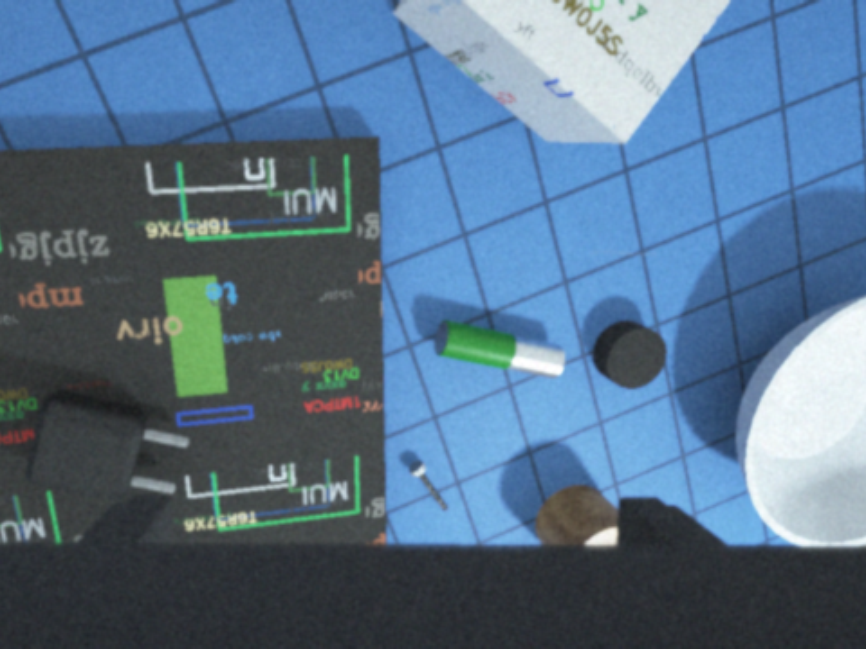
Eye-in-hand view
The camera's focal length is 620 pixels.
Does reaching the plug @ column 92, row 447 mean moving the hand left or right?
Left
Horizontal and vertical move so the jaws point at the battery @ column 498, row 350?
Right 0.048 meters, up 0.021 meters
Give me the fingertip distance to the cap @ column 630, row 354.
~0.162 meters
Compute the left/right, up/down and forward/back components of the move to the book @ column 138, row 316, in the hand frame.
Left 0.083 meters, up 0.036 meters, forward 0.090 meters
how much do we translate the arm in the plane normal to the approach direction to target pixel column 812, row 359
Right 0.197 meters, up 0.011 meters
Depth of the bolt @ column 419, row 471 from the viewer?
~0.255 meters
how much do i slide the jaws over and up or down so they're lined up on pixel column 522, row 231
Right 0.058 meters, up 0.066 meters
